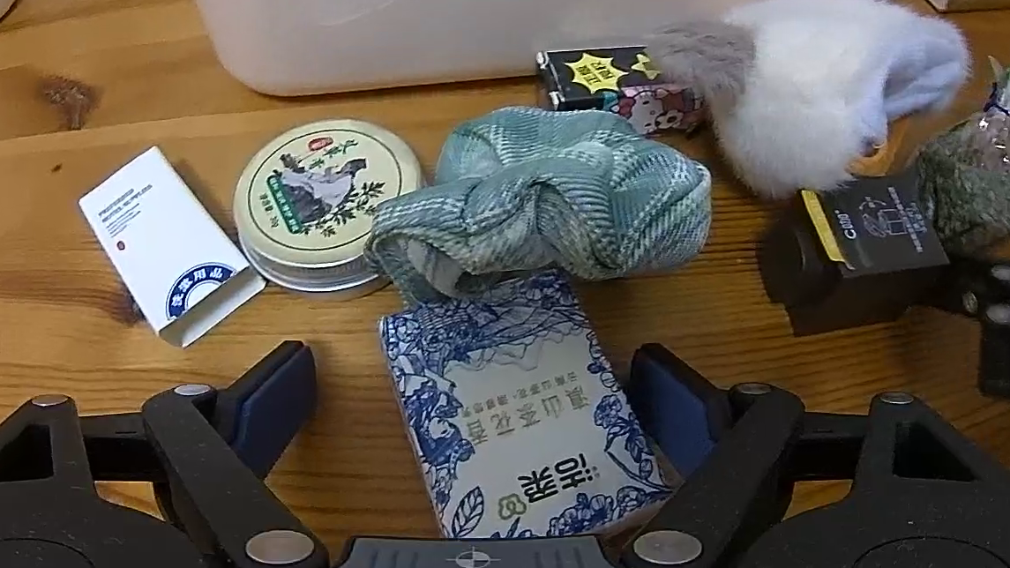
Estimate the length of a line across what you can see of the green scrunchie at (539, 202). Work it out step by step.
Real span: about 7.0 cm
Opposite edges: (374, 215), (710, 175)
Span in the image = sqrt((710 - 374)^2 + (215 - 175)^2) = 338 px
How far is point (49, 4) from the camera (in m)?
0.27
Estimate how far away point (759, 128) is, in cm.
15.6
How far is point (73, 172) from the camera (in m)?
0.20
